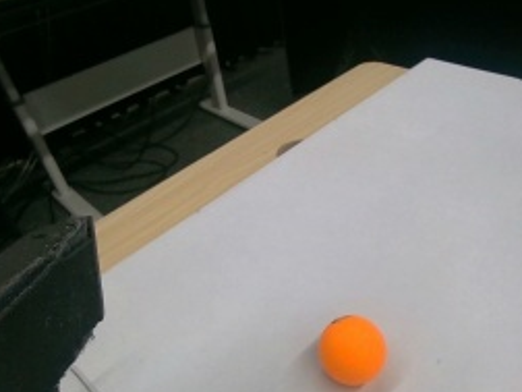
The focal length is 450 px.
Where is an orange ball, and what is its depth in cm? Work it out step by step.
Location: (351, 343)
Endpoints: (353, 316), (353, 384)
Span in the image = 384 − 316 = 68 px
Real span ≈ 3.8 cm
Depth = focal length × real span / span in the image = 450 × 3.8 / 68 = 25.1 cm
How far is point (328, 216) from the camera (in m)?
0.398
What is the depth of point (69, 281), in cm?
7.6
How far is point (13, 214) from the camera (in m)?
1.599
